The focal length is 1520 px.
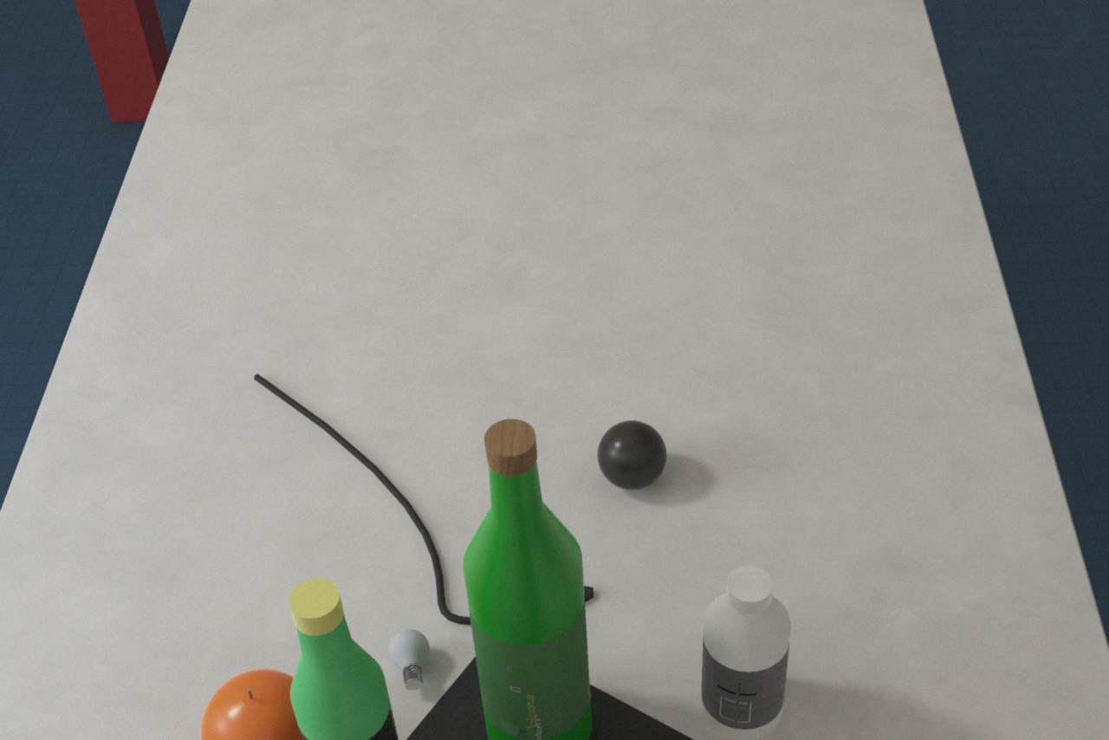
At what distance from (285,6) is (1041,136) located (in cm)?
154.5

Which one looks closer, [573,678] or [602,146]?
[573,678]

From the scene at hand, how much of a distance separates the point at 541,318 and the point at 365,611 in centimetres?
35.5

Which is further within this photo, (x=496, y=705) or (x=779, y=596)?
(x=779, y=596)

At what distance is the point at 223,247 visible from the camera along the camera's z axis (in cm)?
150.0

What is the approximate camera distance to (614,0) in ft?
5.898

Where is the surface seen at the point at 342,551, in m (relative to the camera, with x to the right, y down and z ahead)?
(-0.170, 0.145, 1.215)

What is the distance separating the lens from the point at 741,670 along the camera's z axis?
3.325 feet

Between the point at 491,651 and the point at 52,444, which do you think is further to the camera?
the point at 52,444

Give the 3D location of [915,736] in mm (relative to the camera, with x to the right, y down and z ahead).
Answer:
(254, 259, 1069)

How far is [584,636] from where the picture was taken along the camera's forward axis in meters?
1.000

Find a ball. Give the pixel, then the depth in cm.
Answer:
[632, 455], 120.7 cm

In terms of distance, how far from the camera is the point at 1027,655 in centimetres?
111.3

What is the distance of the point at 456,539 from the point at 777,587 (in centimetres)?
25.8

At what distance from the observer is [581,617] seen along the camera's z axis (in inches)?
38.61

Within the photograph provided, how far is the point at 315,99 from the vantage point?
167.9 centimetres

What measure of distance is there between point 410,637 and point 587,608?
0.461 feet

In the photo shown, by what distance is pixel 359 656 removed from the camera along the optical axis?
36.76 inches
